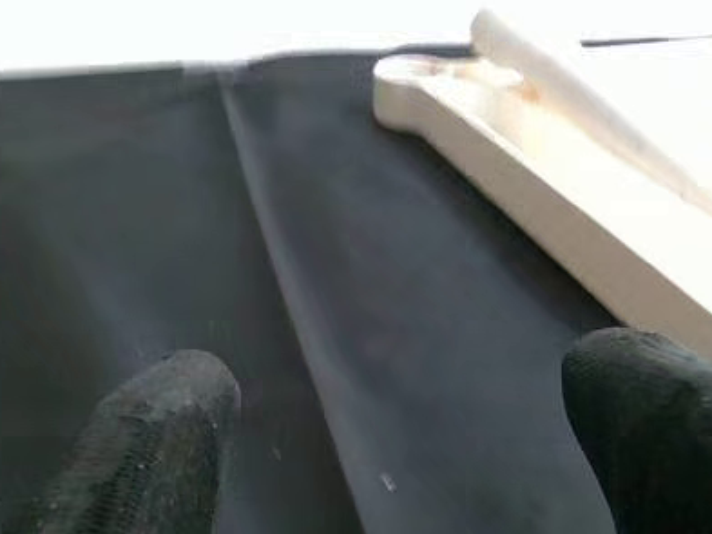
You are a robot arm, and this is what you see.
Prompt: Figure out whether pixel <470, 295> or pixel <223, 437> is nearer the camera.
Options: pixel <223, 437> | pixel <470, 295>
Response: pixel <223, 437>

Prompt: Looking at this photo, is pixel <517, 100> farther from the camera than pixel <691, 382>?
Options: Yes | No
Response: Yes

Prompt: I want to know how far pixel <202, 368> is from the camera.
Options: 19 cm | 7 cm | 9 cm | 13 cm
Response: 9 cm

Prompt: Could you estimate how far pixel <365, 122> is from the camera?
Options: 29 cm | 17 cm | 83 cm | 49 cm
Response: 49 cm

Prompt: Please verify whether the lens is less than 81 cm from pixel <694, 247>.
Options: No | Yes
Response: Yes

